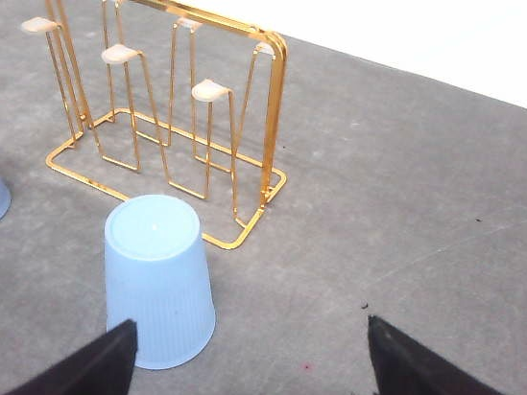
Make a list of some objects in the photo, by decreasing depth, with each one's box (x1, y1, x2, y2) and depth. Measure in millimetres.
- gold metal cup rack: [21, 0, 287, 249], 330 mm
- light blue plastic cup: [105, 195, 216, 369], 253 mm

